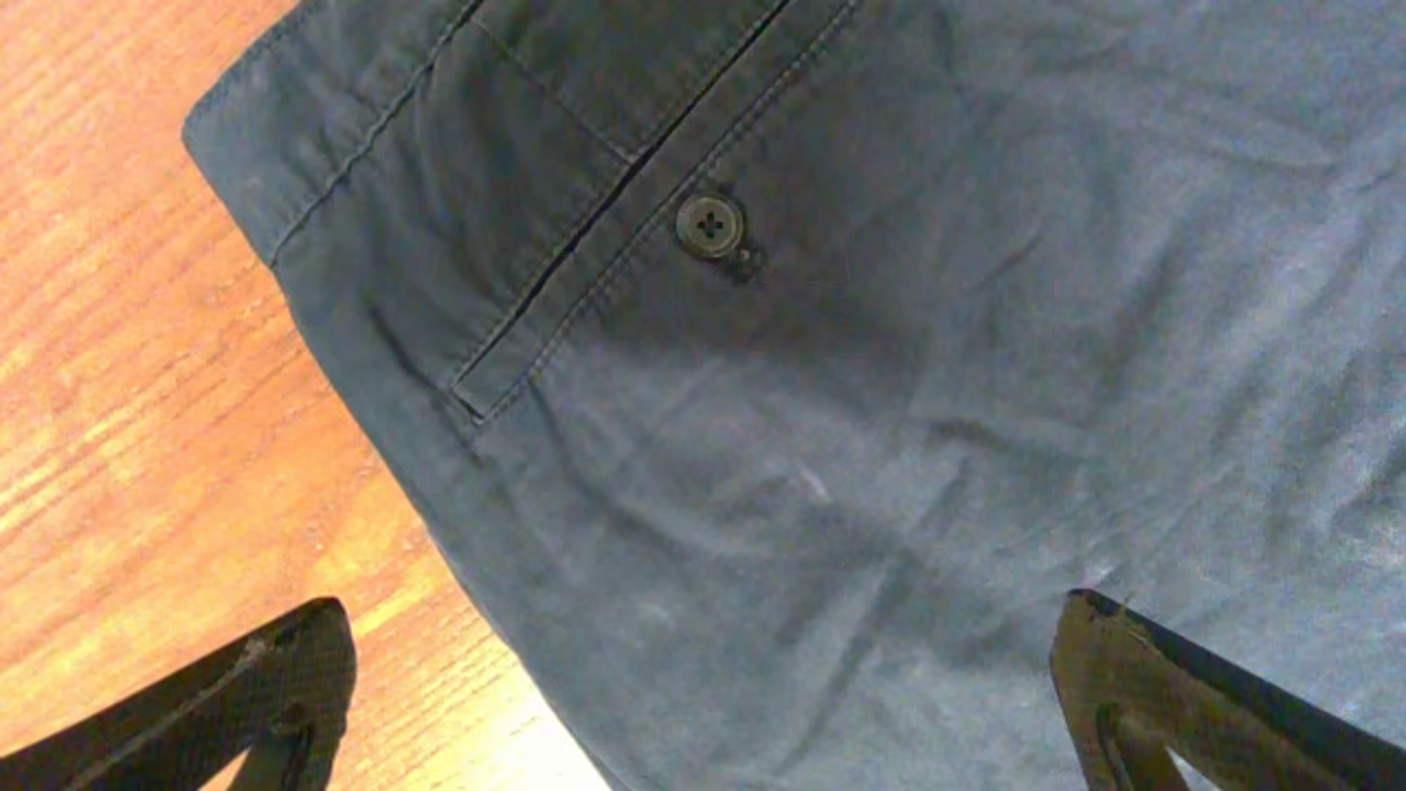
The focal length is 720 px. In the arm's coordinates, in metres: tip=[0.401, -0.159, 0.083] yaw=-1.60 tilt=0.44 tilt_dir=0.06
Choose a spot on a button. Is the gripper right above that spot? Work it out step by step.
Button: at (710, 223)
Going straight down, the gripper lands at: (710, 545)
Offset right in the picture: about -0.001 m
Offset up in the picture: about 0.075 m
Picture right, in the arm's axes = (cos(yaw), sin(yaw)) = (cos(-1.60), sin(-1.60)) = (-0.029, -1.000)
Picture up, in the arm's axes = (-sin(yaw), cos(yaw)) = (1.000, -0.029)
Move = offset right * picture right + offset up * picture up = -0.001 * (-0.029, -1.000) + 0.075 * (1.000, -0.029) = (0.075, -0.001) m
Target = tip + move = (0.401, -0.159) + (0.075, -0.001) = (0.476, -0.160) m
Distance to move = sqrt(0.075^2 + (-0.001)^2) = 0.075 m
Lined up (within 0.02 m)? 0.075 >= 0.02, so no
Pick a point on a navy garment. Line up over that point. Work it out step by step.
Navy garment: at (778, 462)
Going straight down, the gripper lands at: (710, 545)
Offset right in the picture: about 0.015 m
Offset up in the picture: about 0.019 m
Picture right, in the arm's axes = (cos(yaw), sin(yaw)) = (cos(-1.60), sin(-1.60)) = (-0.029, -1.000)
Picture up, in the arm's axes = (-sin(yaw), cos(yaw)) = (1.000, -0.029)
Move = offset right * picture right + offset up * picture up = 0.015 * (-0.029, -1.000) + 0.019 * (1.000, -0.029) = (0.019, -0.016) m
Target = tip + move = (0.401, -0.159) + (0.019, -0.016) = (0.420, -0.175) m
Distance to move = sqrt(0.019^2 + (-0.016)^2) = 0.025 m
Lined up already (within 0.02 m)? 0.025 >= 0.02, so no
